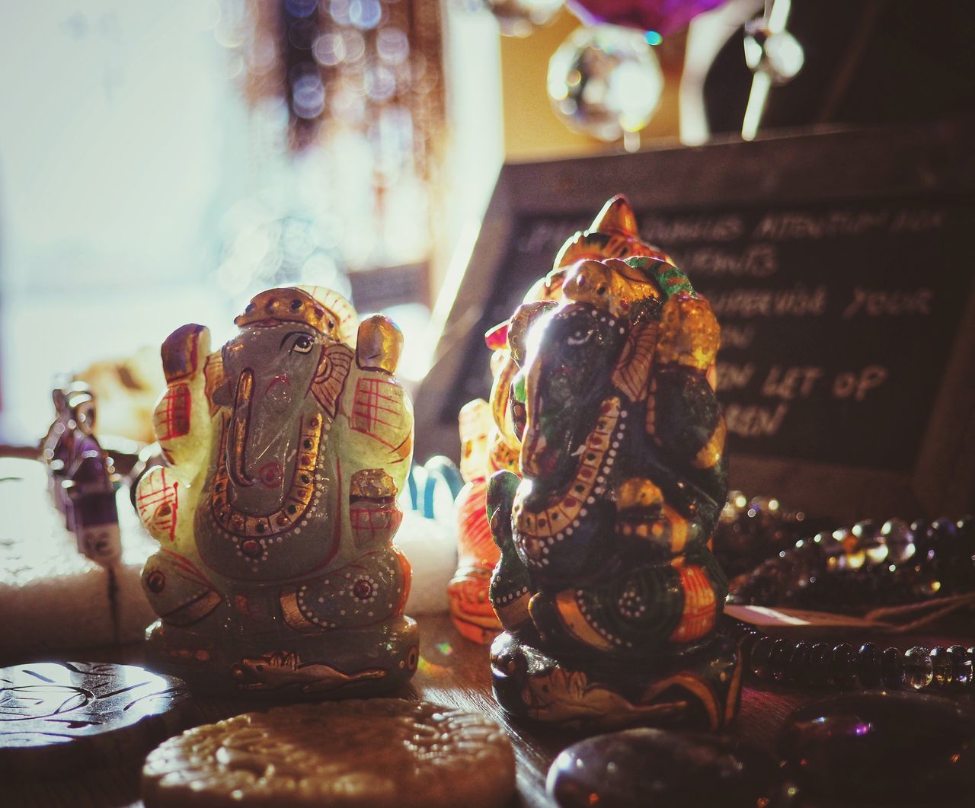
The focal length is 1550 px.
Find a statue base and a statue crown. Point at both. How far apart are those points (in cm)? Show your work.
Statue base: pixel (289, 660), depth: about 26.5 cm
Statue crown: pixel (289, 310), depth: about 27.8 cm
Gap in the image plane: about 6.1 cm
Depth gap = 27.8 - 26.5 = 1.3 cm
Total distance = sqrt(gap in the image plane^2 + depth gap^2) = sqrt(6.1^2 + 1.3^2) = 6.2 cm
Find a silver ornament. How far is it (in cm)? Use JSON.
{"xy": [605, 82], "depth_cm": 41.8}
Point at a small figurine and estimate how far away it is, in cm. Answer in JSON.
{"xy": [612, 506], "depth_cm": 24.9}
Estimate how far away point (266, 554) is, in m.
0.265
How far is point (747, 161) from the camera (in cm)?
38.9
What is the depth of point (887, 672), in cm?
26.3
